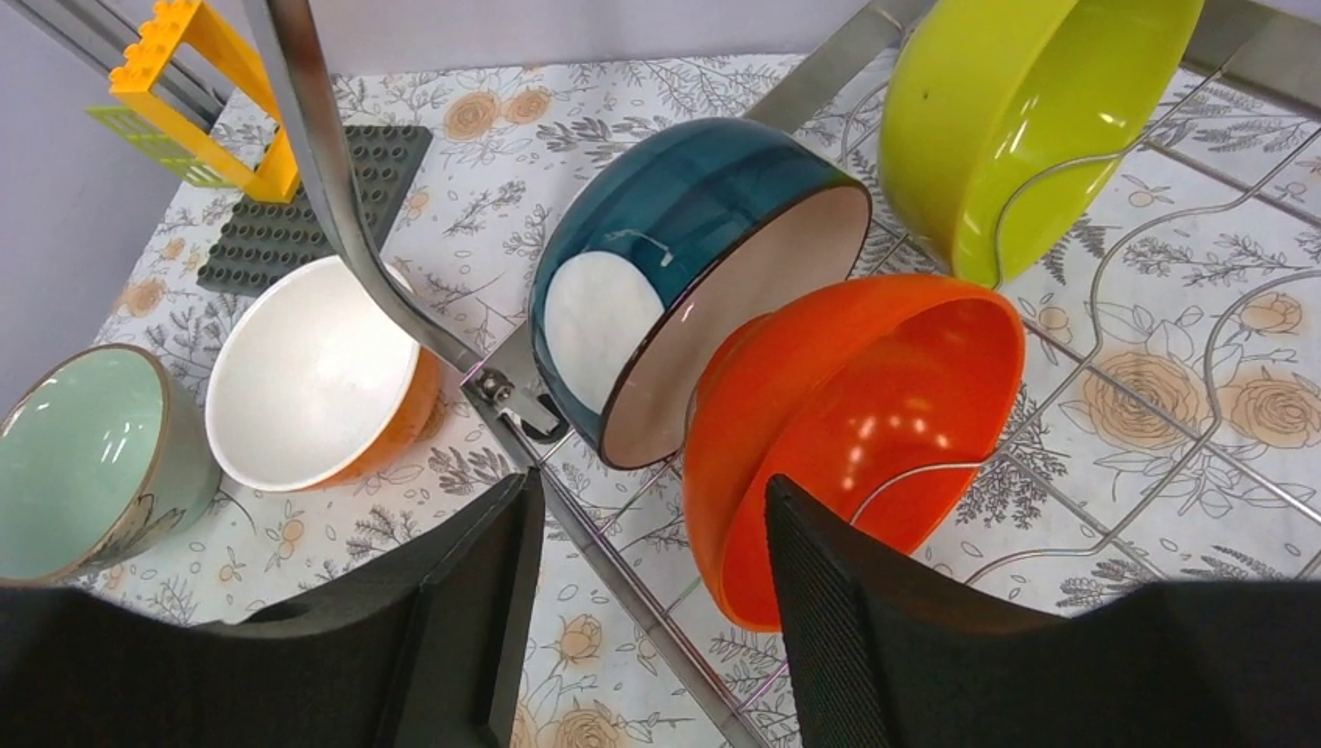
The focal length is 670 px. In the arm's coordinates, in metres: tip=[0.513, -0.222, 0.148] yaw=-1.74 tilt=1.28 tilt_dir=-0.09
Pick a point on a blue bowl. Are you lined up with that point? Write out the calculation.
Blue bowl: pixel (712, 226)
Spot straight below the gripper: (748, 552)
Gap right in the image ≈ 0.016 m (measured in the arm's xy plane; from this camera angle, the point appears left of the landing spot)
Gap up in the image ≈ 0.054 m
Image right, in the arm's axes = (cos(yaw), sin(yaw)) = (cos(-1.74), sin(-1.74)) = (-0.168, -0.986)
Image up, in the arm's axes = (-sin(yaw), cos(yaw)) = (0.986, -0.168)
Move = gap right × image right + gap up × image up = 0.016 × (-0.168, -0.986) + 0.054 × (0.986, -0.168) = (0.051, -0.025) m
Goal = tip + move = (0.513, -0.222) + (0.051, -0.025) = (0.564, -0.247) m
Length of the move = √(0.051² + (-0.025)²) = 0.057 m
Lined up (within 0.02 m)? 0.057 ≥ 0.02, so no
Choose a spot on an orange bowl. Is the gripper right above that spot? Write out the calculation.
Orange bowl: pixel (790, 381)
Spot straight below the gripper: (748, 552)
Gap right in the image ≈ 0.031 m
Gap up in the image ≈ 0.017 m
Image right, in the arm's axes = (cos(yaw), sin(yaw)) = (cos(-1.74), sin(-1.74)) = (-0.168, -0.986)
Image up, in the arm's axes = (-sin(yaw), cos(yaw)) = (0.986, -0.168)
Move = gap right × image right + gap up × image up = 0.031 × (-0.168, -0.986) + 0.017 × (0.986, -0.168) = (0.012, -0.033) m
Goal = tip + move = (0.513, -0.222) + (0.012, -0.033) = (0.525, -0.255) m
Length of the move = √(0.012² + (-0.033)²) = 0.035 m
Lined up (within 0.02 m)? 0.035 ≥ 0.02, so no
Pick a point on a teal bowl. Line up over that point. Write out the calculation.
Teal bowl: pixel (108, 463)
Spot straight below the gripper: (748, 552)
Gap right in the image ≈ -0.338 m
Gap up in the image ≈ 0.055 m
Image right, in the arm's axes = (cos(yaw), sin(yaw)) = (cos(-1.74), sin(-1.74)) = (-0.168, -0.986)
Image up, in the arm's axes = (-sin(yaw), cos(yaw)) = (0.986, -0.168)
Move = gap right × image right + gap up × image up = -0.338 × (-0.168, -0.986) + 0.055 × (0.986, -0.168) = (0.111, 0.324) m
Goal = tip + move = (0.513, -0.222) + (0.111, 0.324) = (0.624, 0.102) m
Length of the move = √(0.111² + 0.324²) = 0.342 m
Lined up before the move (within 0.02 m)? 0.342 ≥ 0.02, so no
